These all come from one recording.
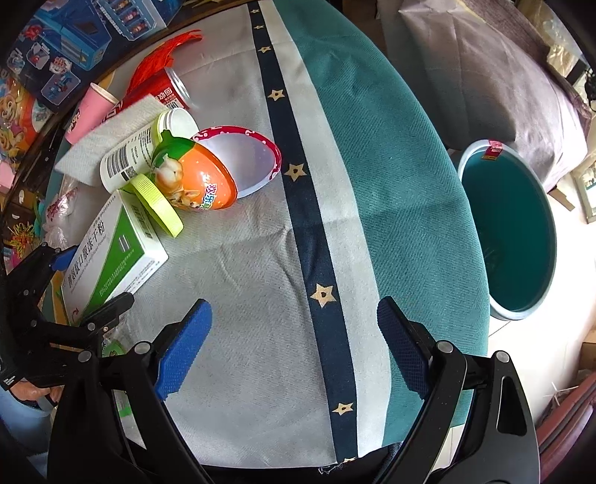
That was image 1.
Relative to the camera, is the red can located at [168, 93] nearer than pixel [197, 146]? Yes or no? no
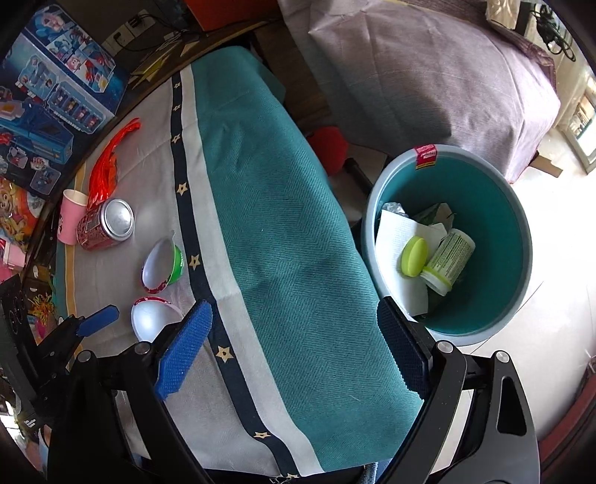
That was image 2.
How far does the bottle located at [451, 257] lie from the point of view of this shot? 259 mm
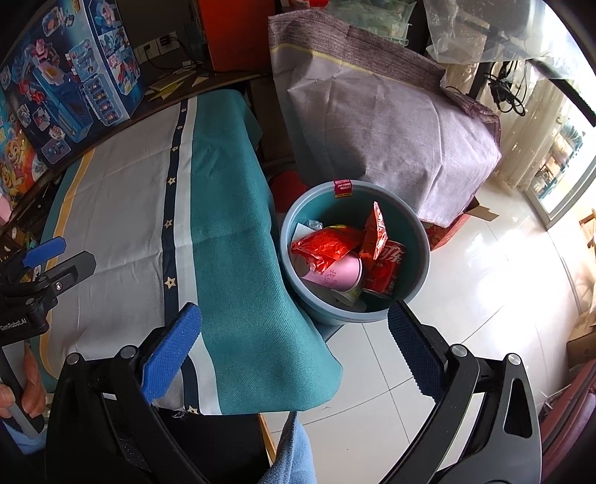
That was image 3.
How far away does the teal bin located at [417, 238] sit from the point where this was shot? 338 mm
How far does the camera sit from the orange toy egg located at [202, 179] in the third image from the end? 134 mm
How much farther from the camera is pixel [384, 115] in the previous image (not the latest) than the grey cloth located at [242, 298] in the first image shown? 145 mm
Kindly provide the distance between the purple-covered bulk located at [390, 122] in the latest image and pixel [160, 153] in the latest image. 467 mm
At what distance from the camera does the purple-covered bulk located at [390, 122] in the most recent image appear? 384 mm
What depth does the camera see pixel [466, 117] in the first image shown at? 256 mm
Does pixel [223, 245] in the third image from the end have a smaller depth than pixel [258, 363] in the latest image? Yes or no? yes
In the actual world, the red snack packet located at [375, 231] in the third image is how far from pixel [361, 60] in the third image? 494 mm
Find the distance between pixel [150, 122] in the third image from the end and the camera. 134 mm
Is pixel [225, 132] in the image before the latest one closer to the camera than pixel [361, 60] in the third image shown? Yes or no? yes
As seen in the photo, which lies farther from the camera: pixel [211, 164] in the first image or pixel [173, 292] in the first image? pixel [173, 292] in the first image
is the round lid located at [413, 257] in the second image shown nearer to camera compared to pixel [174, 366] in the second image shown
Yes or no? no
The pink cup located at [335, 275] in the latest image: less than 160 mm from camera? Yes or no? no
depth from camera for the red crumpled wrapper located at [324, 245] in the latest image 311 mm
